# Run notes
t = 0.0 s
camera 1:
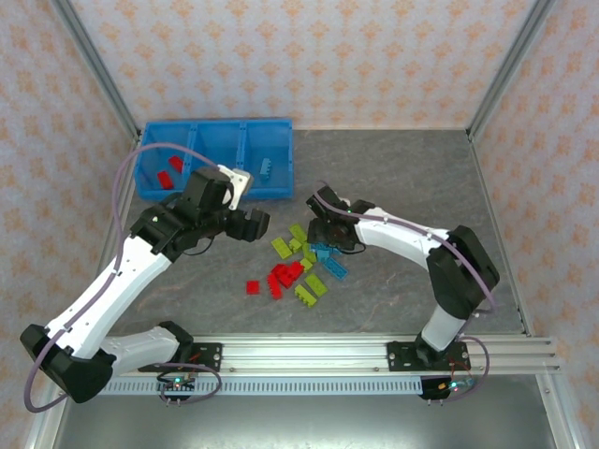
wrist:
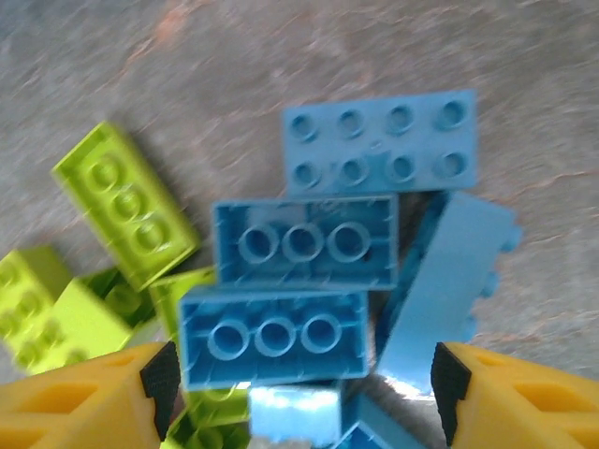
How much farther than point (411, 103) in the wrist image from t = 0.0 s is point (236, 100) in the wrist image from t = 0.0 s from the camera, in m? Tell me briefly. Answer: Just about 0.033 m.
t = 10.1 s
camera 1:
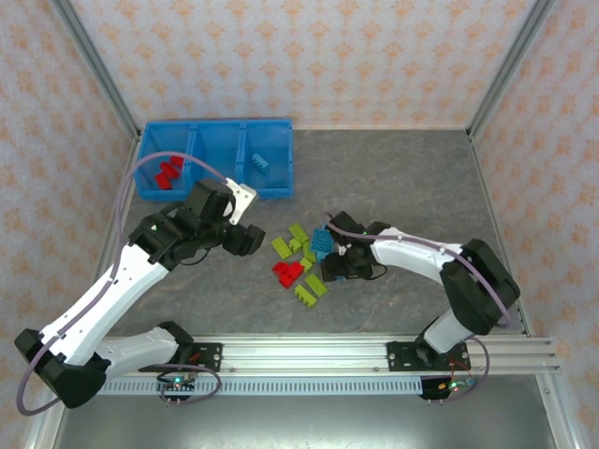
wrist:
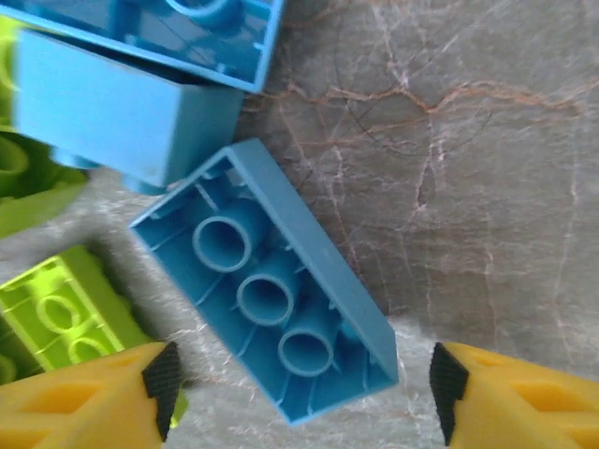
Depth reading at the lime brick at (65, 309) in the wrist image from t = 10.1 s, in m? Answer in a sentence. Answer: It's about 0.116 m away.
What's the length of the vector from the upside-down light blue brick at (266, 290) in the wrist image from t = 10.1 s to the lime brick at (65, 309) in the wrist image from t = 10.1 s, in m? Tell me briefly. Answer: Around 0.073 m.
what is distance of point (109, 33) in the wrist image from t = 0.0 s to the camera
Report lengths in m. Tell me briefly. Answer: Maybe 0.157 m.
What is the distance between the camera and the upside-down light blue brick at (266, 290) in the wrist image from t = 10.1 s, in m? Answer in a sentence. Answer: I'd estimate 0.089 m.
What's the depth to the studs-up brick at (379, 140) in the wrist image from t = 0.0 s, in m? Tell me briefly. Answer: Maybe 0.122 m.
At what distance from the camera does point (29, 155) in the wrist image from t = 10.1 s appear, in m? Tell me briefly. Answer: Roughly 0.098 m from the viewpoint.
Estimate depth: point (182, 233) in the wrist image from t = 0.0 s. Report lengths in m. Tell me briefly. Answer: 0.147 m, roughly.
